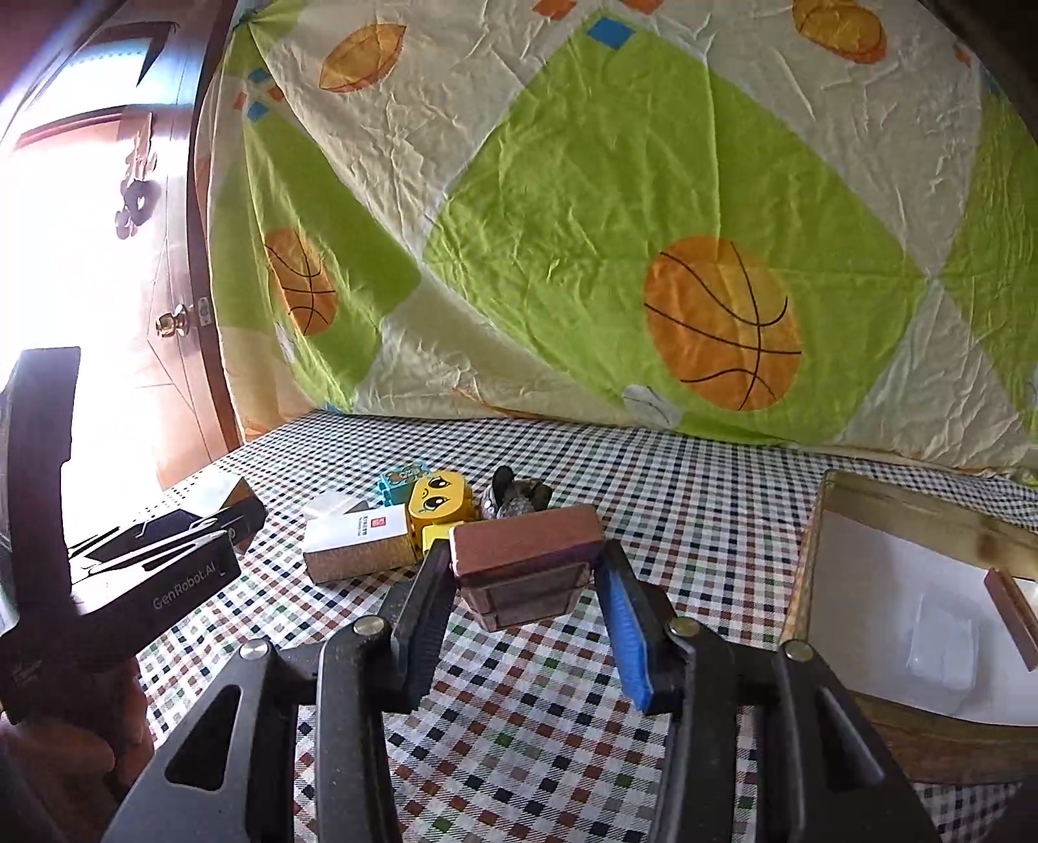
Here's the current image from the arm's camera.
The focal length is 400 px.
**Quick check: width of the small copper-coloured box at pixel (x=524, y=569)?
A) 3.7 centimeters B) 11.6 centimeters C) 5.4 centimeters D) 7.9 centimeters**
A)

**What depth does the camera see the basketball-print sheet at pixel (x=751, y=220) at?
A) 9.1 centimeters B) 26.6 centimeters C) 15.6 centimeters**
B)

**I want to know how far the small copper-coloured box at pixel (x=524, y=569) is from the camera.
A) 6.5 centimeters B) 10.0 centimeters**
B)

